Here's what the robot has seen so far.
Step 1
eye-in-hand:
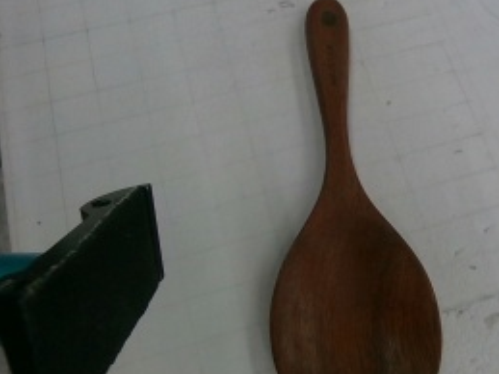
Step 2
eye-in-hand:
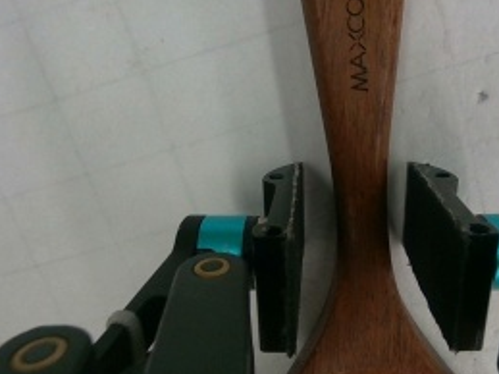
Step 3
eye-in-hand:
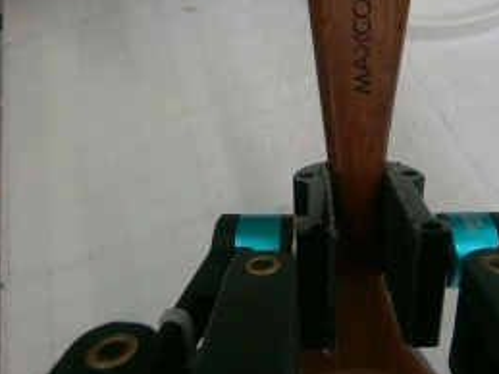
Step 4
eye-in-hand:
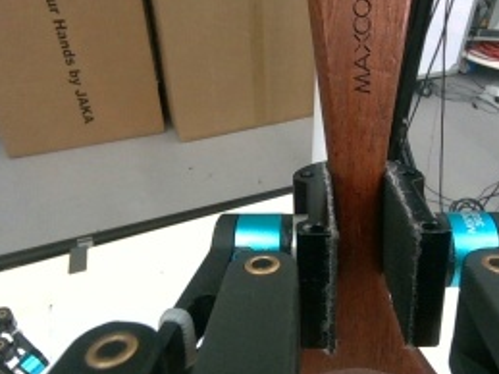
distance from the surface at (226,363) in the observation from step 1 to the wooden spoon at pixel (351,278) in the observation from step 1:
66 millimetres
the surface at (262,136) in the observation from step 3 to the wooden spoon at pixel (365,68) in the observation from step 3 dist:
178 millimetres
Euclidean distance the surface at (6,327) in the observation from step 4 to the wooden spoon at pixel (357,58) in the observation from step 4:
322 millimetres
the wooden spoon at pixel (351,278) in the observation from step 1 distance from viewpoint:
180 millimetres
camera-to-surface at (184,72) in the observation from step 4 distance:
1731 millimetres
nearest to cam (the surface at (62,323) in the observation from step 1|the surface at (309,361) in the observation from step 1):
the surface at (62,323) in the observation from step 1
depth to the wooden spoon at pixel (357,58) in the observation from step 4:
86 millimetres
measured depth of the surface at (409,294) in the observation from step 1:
174 millimetres
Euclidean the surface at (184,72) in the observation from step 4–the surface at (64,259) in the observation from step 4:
1275 millimetres
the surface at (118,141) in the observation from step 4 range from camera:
1920 millimetres
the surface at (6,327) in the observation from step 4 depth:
316 millimetres
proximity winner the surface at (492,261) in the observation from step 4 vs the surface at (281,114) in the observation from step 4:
the surface at (492,261) in the observation from step 4
